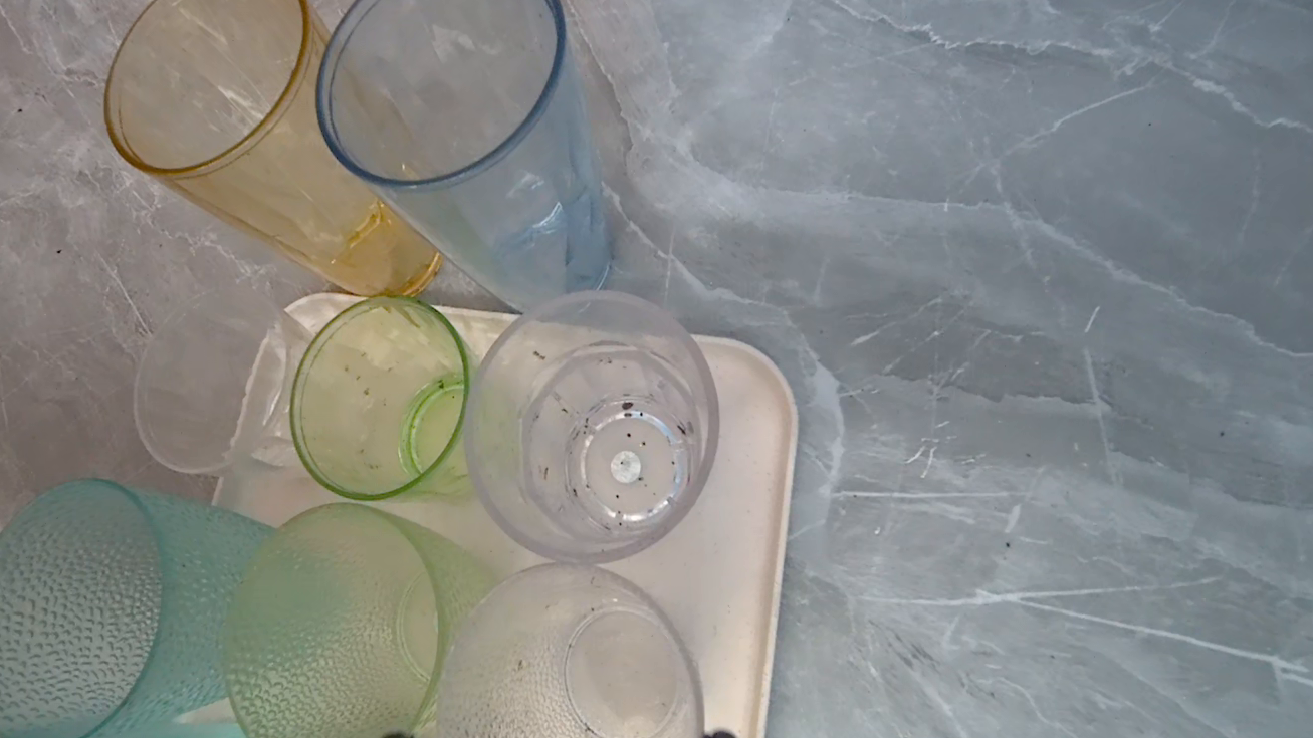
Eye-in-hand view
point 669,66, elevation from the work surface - 0.000 m.
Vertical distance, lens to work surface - 0.300 m.
